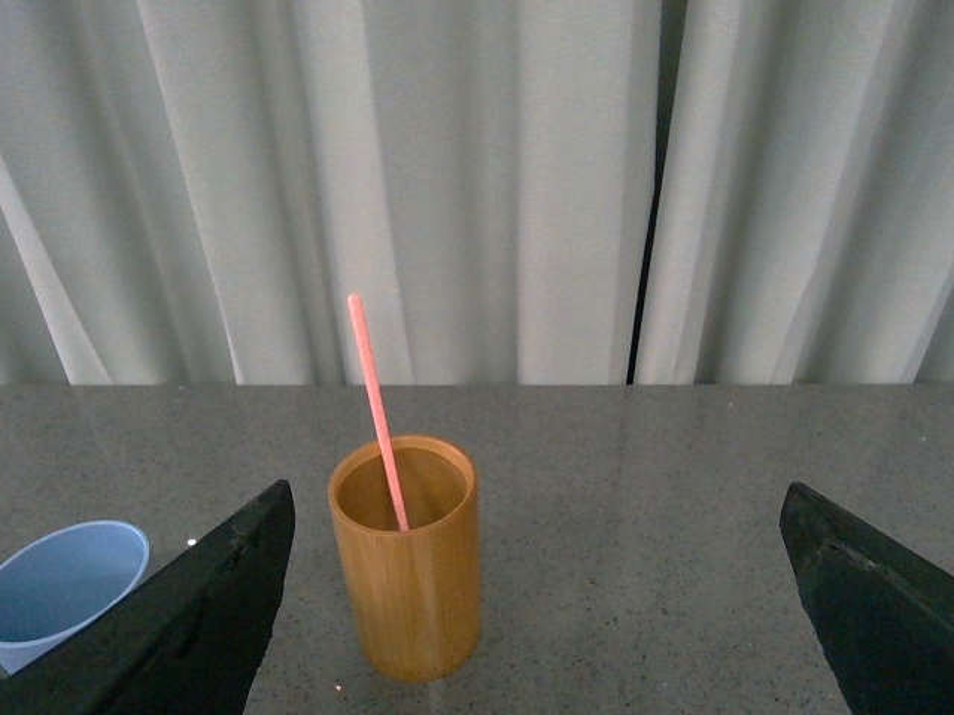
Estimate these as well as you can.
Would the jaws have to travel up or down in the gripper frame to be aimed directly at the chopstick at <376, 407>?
down
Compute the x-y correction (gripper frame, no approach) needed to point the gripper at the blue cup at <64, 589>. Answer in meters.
0.240 to the left, 0.204 down
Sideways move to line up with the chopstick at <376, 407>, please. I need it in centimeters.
6.7 to the left
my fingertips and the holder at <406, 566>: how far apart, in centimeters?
21.7
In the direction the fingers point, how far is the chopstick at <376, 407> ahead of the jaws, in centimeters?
20.6
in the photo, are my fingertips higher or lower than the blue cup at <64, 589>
higher
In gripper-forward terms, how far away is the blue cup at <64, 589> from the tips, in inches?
5.7
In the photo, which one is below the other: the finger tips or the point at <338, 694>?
the point at <338, 694>
